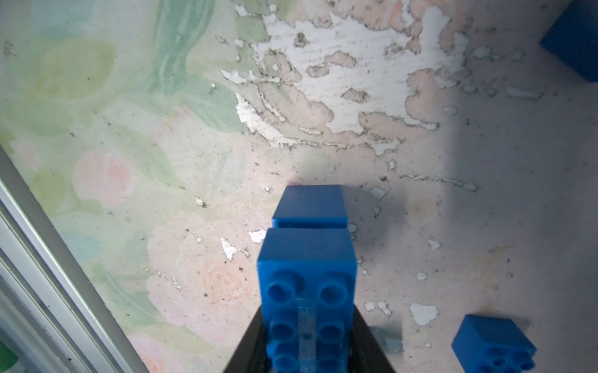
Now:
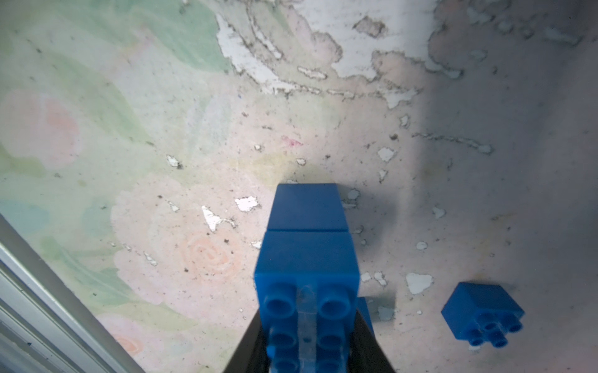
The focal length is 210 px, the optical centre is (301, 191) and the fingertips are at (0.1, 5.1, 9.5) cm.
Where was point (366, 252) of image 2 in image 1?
[368, 282]
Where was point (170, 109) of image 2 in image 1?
[199, 161]
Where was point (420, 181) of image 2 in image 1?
[413, 216]
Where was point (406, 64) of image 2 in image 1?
[388, 121]
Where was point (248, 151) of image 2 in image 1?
[260, 192]
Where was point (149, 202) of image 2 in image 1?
[178, 235]
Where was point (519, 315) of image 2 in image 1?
[531, 352]
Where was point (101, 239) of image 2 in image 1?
[138, 265]
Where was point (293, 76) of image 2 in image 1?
[295, 134]
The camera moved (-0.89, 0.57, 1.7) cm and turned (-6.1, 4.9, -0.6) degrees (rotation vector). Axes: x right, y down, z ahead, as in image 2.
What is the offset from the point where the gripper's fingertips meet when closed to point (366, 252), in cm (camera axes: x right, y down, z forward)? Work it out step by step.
Same point in image 1: (368, 282)
Lens distortion: small
Without the rotation = (368, 282) rotated by (6.1, -4.9, 0.6) degrees = (346, 255)
Shift in x = 346 - 366 = -20 px
Pixels from centre = 346 - 301 = 45 px
Depth = (focal length × move right - pixels from centre × move ahead) / shift = (210 × (-0.89) - 45 × 1.7) / (-20) = (-186.9 - 76.5) / (-20) = -263.4 / (-20) = 13.2 cm
Right of the camera ≈ 4.1 cm
Down from the camera ≈ 3.6 cm
Offset = (right, down, depth) - fingertips = (4.1, 3.6, 13.2) - (0.1, 5.1, 9.5) = (4.0, -1.5, 3.7) cm
Between the fingers? no
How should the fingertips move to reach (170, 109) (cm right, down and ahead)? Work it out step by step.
Same point in image 1: (199, 161)
Lens distortion: small, but non-square pixels can throw off triangulation
Estimated depth ≈ 9.5 cm
Right of the camera ≈ -6.0 cm
Down from the camera ≈ -3.5 cm
Offset = (right, down, depth) - fingertips = (-6.0, -3.5, 9.5) - (0.1, 5.1, 9.5) = (-6.1, -8.6, 0.0) cm
Between the fingers? no
